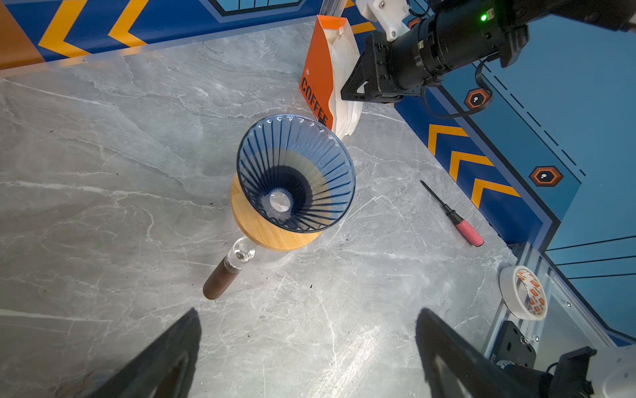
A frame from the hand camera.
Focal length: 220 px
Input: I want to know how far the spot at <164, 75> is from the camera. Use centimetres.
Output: Approx. 36.1 cm
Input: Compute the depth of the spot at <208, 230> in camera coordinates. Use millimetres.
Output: Approx. 299 mm
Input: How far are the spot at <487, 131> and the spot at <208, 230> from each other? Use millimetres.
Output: Approx. 582 mm
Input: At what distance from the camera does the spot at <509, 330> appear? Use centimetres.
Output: Approx. 39.8 cm
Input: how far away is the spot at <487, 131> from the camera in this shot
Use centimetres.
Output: Approx. 48.6 cm
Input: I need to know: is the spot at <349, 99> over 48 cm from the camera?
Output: No
